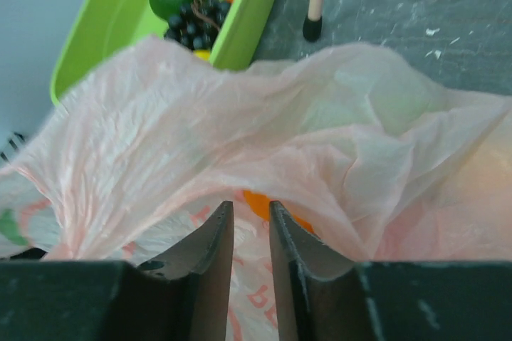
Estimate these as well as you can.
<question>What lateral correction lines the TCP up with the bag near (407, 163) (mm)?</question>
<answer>76 millimeters right</answer>
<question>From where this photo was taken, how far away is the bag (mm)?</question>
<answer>149 millimeters</answer>
